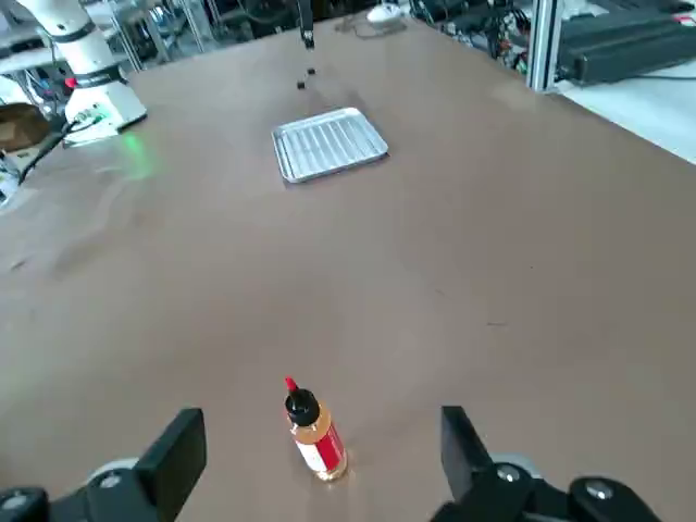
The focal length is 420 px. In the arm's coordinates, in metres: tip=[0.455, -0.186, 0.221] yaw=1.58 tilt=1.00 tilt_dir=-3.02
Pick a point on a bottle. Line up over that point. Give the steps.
Bottle: at (313, 430)
Where the gripper would land: below the image
Offset right in the image ≈ -0.043 m
Offset up in the image ≈ 0.071 m
Image right, in the arm's axes = (cos(yaw), sin(yaw)) = (cos(1.58), sin(1.58)) = (-0.009, 1.000)
Image up, in the arm's axes = (-sin(yaw), cos(yaw)) = (-1.000, -0.009)
Move = offset right × image right + offset up × image up = -0.043 × (-0.009, 1.000) + 0.071 × (-1.000, -0.009) = (-0.071, -0.044) m
New position = tip + move = (0.455, -0.186) + (-0.071, -0.044) = (0.384, -0.230) m
Length of the move = √((-0.071)² + (-0.044)²) = 0.084 m
Lined up already (within 0.02 m)? 0.084 ≥ 0.02, so no
